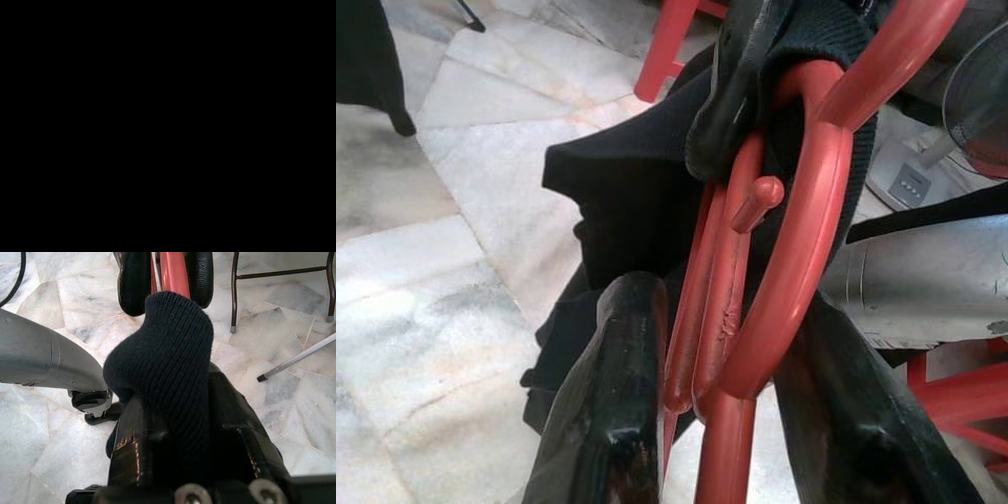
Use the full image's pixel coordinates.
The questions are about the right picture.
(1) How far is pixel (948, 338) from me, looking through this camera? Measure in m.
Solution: 0.305 metres
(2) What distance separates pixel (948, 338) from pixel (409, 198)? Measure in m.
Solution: 0.934 metres
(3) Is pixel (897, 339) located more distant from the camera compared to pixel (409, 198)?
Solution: nope
